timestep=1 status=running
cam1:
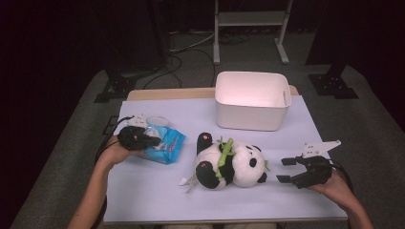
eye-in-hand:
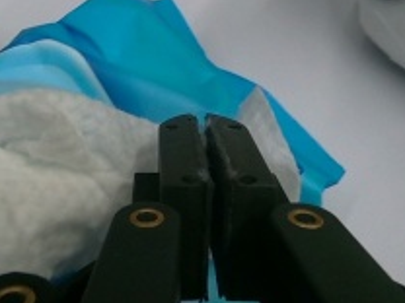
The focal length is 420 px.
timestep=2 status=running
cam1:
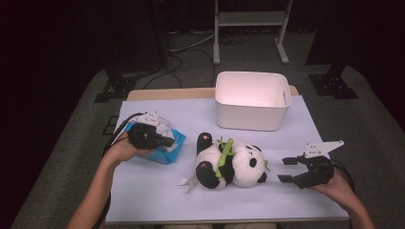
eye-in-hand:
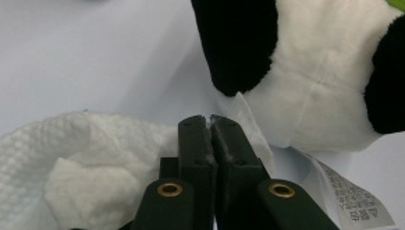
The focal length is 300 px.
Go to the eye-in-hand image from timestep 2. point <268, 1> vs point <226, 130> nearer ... point <226, 130>
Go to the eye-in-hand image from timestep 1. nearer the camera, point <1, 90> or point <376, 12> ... point <1, 90>
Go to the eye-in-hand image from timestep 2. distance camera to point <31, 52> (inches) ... 10.0
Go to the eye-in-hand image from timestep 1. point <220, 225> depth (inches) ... 3.3
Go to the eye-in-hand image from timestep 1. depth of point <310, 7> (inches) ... 9.4
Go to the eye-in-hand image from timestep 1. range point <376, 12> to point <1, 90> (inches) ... 6.6
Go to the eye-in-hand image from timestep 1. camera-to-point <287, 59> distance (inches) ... 8.8
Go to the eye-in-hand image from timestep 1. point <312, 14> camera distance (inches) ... 9.3
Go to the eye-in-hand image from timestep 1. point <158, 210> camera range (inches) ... 2.9
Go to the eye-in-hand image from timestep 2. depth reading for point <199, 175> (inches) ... 3.1
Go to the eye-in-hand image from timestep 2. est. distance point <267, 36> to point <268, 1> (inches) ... 0.8
